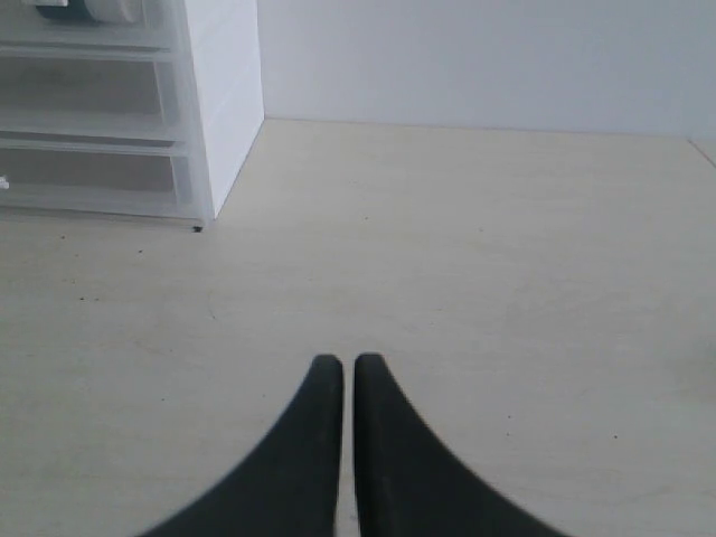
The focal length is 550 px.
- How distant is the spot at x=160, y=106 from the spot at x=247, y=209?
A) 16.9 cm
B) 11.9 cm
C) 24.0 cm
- B
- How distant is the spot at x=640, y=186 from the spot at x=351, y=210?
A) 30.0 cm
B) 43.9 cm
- A
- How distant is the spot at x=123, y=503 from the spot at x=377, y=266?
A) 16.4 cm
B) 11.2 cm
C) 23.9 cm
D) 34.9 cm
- C
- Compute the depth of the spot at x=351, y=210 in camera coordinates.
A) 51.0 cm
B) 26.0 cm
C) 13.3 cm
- A
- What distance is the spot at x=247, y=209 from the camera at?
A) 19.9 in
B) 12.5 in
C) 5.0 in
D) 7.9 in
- A
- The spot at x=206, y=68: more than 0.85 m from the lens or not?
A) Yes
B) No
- B
